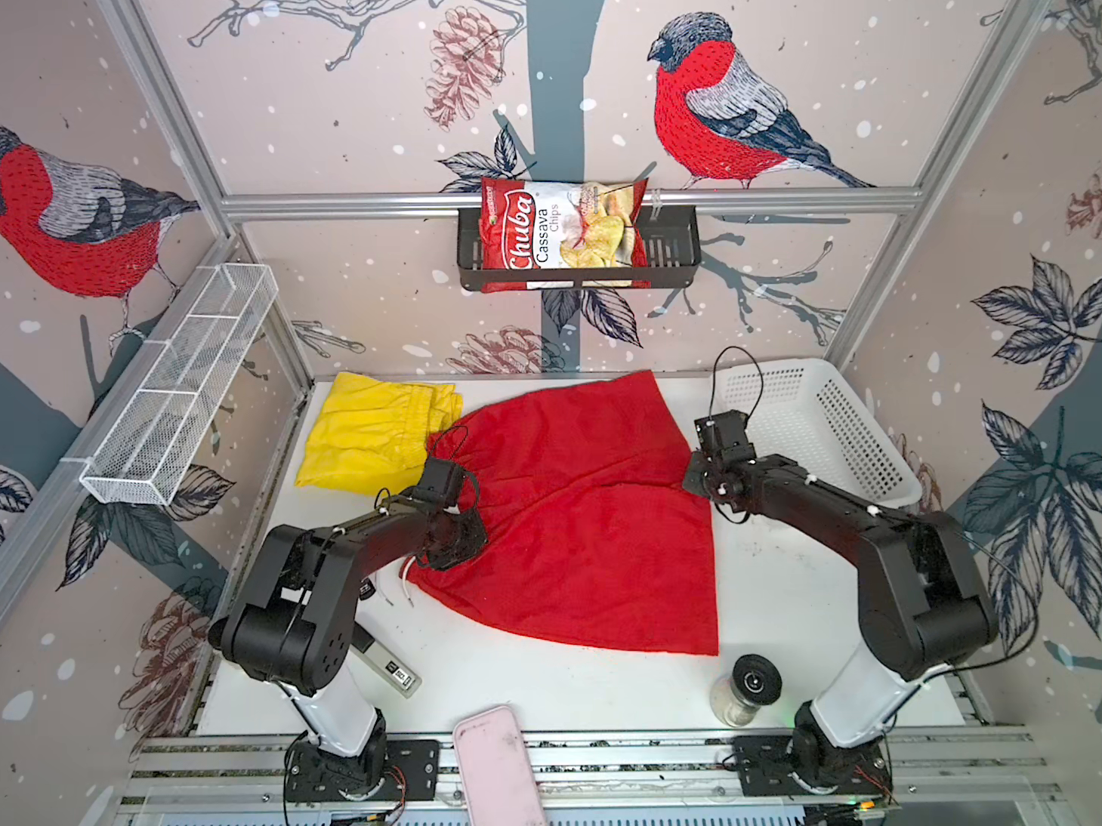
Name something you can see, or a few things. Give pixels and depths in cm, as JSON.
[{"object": "red cassava chips bag", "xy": [539, 233], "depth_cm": 91.4}, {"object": "grey white remote device", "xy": [380, 660], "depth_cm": 80.5}, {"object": "pink silicone case", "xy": [503, 799], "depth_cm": 70.3}, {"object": "jar with black lid", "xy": [752, 682], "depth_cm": 71.3}]
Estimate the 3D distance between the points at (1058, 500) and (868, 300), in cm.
53.4
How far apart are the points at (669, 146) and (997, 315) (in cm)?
56.3
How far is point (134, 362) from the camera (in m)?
0.755
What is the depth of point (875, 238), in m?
1.045
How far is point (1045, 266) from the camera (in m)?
0.730
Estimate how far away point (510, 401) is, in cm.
119.3
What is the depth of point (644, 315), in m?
1.195
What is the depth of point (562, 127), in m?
0.912
